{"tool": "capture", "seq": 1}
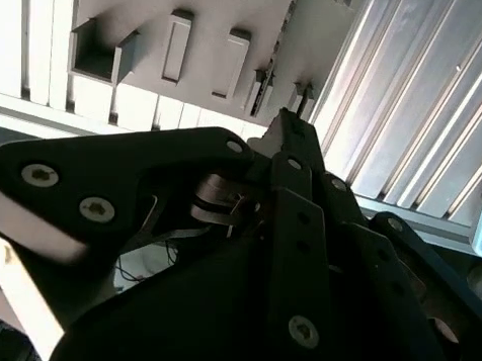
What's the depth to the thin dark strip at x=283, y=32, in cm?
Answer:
31 cm or so.
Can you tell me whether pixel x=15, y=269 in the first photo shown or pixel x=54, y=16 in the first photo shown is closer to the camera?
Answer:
pixel x=15, y=269 in the first photo shown
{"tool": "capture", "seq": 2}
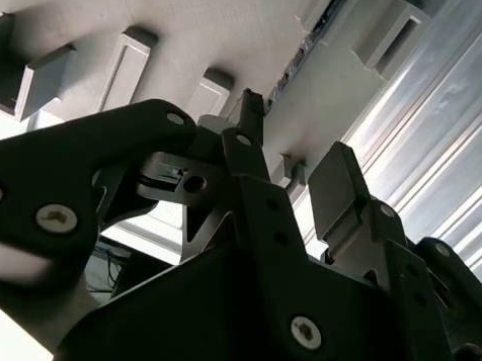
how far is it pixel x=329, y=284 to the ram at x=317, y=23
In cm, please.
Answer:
They're about 14 cm apart.
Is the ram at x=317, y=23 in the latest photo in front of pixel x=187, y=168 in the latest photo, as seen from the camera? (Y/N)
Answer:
N
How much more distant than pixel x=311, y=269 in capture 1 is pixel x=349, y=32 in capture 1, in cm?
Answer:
The gap is 23 cm.
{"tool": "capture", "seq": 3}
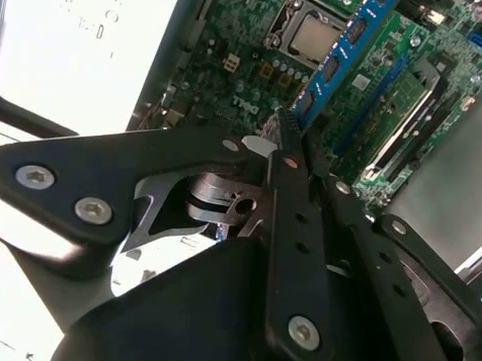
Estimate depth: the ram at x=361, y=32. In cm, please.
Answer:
Its depth is about 15 cm.
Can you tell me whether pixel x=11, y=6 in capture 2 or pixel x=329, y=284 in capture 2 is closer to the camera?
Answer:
Pixel x=329, y=284 in capture 2 is nearer.
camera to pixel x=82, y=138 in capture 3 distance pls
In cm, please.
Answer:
Approximately 9 cm.
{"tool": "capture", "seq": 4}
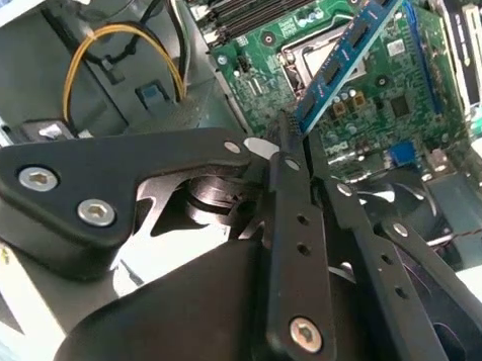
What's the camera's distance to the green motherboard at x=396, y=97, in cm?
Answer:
It's about 35 cm away.
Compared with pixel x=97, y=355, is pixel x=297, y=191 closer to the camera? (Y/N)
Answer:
N
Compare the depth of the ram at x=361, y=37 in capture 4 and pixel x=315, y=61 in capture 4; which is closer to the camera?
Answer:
That would be the ram at x=361, y=37 in capture 4.
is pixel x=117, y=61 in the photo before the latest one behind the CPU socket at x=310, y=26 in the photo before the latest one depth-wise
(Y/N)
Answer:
N
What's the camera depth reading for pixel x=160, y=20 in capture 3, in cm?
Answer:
Roughly 20 cm.
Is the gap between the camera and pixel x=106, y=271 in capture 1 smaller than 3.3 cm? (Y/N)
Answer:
N
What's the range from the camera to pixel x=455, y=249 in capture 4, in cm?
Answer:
It's about 26 cm away.
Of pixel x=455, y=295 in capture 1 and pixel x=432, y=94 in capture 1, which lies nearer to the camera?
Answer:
Closer: pixel x=455, y=295 in capture 1
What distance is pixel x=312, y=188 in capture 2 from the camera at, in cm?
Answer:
Close to 16 cm.
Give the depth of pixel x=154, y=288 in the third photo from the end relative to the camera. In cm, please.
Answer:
Around 7 cm.
